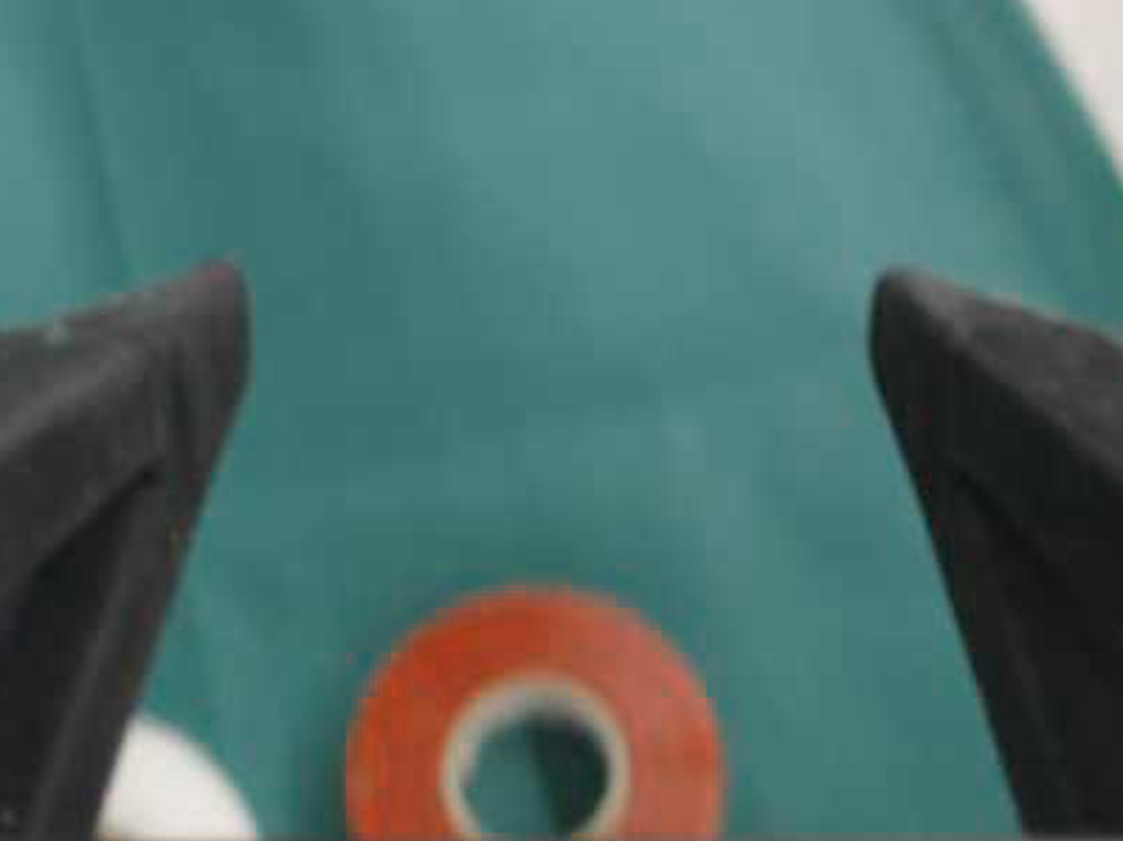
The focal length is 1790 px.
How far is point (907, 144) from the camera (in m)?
0.45
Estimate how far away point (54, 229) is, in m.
0.43
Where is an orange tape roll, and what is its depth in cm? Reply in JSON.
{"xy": [524, 653], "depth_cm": 36.9}
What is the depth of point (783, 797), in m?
0.37
